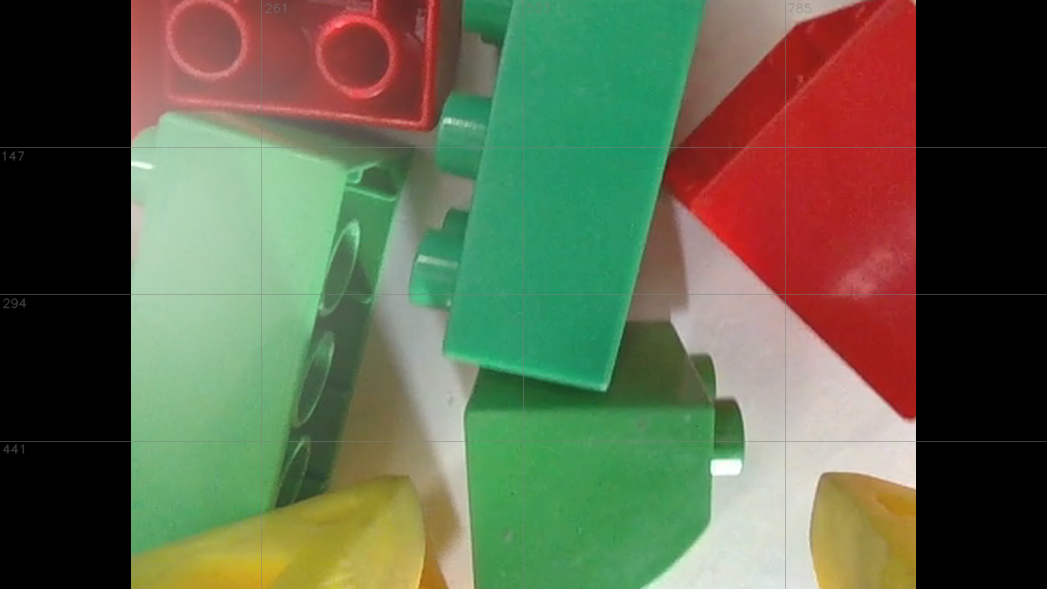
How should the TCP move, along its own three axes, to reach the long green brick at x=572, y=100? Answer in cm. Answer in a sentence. Relative to the jaws and in their own frame, the long green brick at x=572, y=100 is 0.5 cm to the left, 5.6 cm up and 0.1 cm forward.
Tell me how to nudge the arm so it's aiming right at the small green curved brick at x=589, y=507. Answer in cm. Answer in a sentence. Depth aside, aligning with the small green curved brick at x=589, y=507 needs a move of 0.3 cm to the left and 1.1 cm up.
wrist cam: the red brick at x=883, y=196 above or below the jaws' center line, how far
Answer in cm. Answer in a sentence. The up/down move of the end effector in its own frame that lines it up with the red brick at x=883, y=196 is 4.6 cm up.
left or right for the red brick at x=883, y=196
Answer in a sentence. The red brick at x=883, y=196 lies to the gripper's right.
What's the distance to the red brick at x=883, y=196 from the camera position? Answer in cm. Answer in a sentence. The estimated depth of the red brick at x=883, y=196 from the camera is 7.4 cm.
